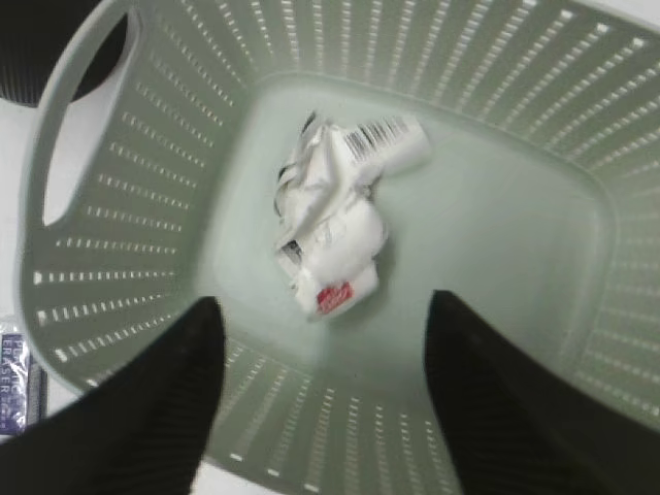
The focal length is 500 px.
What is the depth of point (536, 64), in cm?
15.9
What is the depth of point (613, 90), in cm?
15.8
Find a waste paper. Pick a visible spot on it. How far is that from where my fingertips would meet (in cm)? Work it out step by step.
Where the fingertips would meet: at (327, 334), depth: about 12.1 cm
Waste paper: at (335, 211), depth: about 21.4 cm
Forward = object depth - fingertip depth = 21.4 - 12.1 = 9.3 cm
Right of the fingertips: about 0.2 cm
Down from the fingertips: about -3.2 cm
Distance = sqrt(forward^2 + right^2 + down^2) = sqrt(9.3^2 + 0.2^2 + (-3.2)^2) = 9.8 cm
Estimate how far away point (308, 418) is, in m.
0.19
